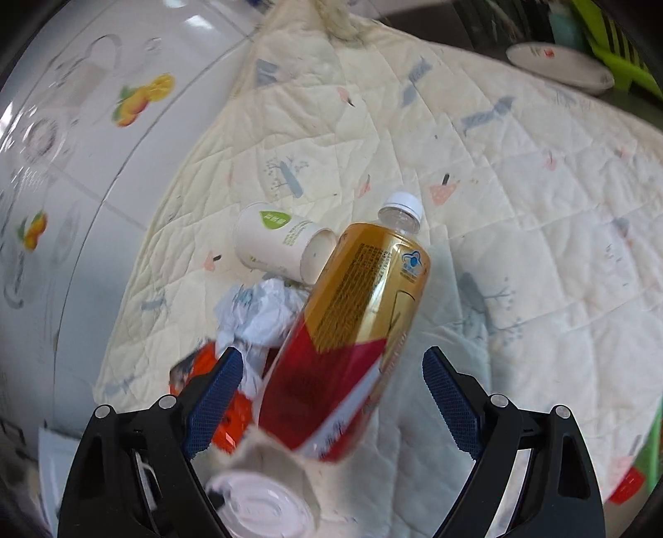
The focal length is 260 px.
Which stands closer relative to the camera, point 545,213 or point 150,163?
point 545,213

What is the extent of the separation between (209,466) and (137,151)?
412 millimetres

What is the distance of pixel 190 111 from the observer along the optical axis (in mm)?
256

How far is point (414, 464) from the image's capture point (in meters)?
0.126

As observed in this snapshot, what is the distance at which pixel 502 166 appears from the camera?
170 mm

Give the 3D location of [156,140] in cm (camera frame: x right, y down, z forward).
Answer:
(-23.6, -19.1, 24.6)

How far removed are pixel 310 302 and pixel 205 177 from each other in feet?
0.837

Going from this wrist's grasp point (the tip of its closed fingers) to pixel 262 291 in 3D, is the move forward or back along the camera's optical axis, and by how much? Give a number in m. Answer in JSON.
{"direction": "forward", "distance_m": 0.064}

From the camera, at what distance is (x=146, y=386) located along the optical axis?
325 mm

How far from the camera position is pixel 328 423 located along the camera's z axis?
0.112 metres

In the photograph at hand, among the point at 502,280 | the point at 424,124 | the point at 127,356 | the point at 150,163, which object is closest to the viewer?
the point at 502,280

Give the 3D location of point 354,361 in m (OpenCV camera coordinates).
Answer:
(0.012, 0.039, 0.122)

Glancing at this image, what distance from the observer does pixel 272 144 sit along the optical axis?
0.266 meters

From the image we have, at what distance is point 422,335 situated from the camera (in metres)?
0.163

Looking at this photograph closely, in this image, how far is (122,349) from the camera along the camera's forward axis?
285 mm

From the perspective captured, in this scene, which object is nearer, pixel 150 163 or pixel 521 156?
pixel 521 156

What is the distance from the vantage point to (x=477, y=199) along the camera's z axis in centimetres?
17.6

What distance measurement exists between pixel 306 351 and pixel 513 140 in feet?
0.838

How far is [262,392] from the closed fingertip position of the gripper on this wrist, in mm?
48

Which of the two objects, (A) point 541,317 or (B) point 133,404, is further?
(B) point 133,404

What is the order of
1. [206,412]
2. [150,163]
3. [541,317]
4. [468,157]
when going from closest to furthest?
[206,412], [541,317], [468,157], [150,163]

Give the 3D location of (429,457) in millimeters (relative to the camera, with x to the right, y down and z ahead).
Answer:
(62, 111, 124)

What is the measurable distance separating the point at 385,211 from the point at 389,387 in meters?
0.123

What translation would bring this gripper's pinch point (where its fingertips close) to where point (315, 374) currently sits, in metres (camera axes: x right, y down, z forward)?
(-0.009, 0.011, -0.006)

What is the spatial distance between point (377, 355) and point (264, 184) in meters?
0.242

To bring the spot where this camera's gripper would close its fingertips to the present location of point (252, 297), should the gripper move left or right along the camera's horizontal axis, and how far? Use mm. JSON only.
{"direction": "left", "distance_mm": 60}

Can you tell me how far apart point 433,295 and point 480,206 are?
0.084 meters
